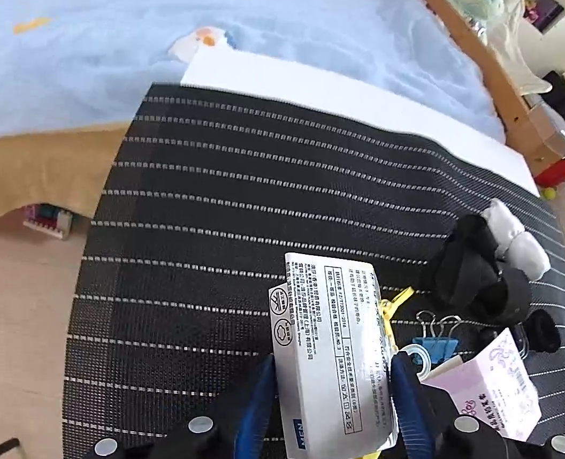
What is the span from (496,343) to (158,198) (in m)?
0.200

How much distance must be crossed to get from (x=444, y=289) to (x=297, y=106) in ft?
0.549

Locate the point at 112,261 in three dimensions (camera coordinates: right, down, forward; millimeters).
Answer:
(-87, 13, 151)

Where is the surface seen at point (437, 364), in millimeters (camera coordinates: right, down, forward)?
(87, 75, 160)

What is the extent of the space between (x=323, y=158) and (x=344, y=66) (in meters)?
0.214

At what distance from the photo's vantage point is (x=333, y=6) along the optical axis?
1.814 feet

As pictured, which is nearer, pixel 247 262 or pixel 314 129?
pixel 247 262

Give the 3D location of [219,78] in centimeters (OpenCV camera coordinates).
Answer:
(-5.2, -11.8, 23.6)

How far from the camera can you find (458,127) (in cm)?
30.6

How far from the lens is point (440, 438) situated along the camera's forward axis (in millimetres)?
61

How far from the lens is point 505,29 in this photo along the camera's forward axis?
91.7cm

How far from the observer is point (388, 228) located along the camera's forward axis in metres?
0.204

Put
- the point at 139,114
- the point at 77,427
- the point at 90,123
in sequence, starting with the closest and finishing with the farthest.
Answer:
the point at 77,427 < the point at 139,114 < the point at 90,123

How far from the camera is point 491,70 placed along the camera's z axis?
0.445 m

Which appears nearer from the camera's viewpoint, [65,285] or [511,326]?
[511,326]

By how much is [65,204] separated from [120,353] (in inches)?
17.68

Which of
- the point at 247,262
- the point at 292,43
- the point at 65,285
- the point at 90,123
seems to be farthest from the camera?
the point at 65,285

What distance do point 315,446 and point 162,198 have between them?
14.4 centimetres

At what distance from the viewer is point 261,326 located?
153mm

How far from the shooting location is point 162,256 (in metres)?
0.158

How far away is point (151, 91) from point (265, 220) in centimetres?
13.5

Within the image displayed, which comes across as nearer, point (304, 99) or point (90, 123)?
point (304, 99)

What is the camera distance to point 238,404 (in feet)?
0.273
